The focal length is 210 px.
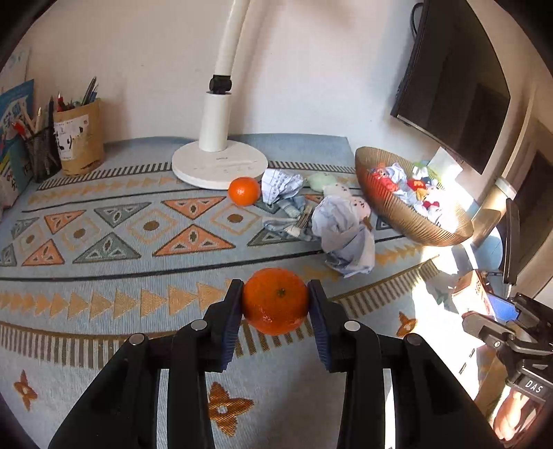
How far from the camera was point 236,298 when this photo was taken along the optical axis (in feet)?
0.32

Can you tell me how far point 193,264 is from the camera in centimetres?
19.1

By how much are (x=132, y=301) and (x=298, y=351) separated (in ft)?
0.48

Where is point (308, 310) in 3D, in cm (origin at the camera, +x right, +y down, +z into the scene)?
(1.8, 4.2, 10.7)

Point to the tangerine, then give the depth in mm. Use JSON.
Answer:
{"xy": [275, 301], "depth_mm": 100}

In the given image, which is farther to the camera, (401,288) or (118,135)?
(118,135)

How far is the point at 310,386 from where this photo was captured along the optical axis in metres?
0.13

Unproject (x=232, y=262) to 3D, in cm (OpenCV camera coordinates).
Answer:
(-4.1, 3.1, 20.4)

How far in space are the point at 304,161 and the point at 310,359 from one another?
1.196 ft

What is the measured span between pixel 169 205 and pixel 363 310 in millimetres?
253

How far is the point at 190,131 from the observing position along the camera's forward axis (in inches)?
14.30

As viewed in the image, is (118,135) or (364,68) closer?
(118,135)

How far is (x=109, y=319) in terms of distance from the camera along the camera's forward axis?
12.7 centimetres

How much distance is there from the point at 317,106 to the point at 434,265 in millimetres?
395

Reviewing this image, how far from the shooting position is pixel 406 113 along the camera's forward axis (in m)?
0.35

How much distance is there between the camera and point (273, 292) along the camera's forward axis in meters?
0.10

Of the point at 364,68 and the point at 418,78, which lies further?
the point at 364,68

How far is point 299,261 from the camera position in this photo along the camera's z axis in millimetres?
224
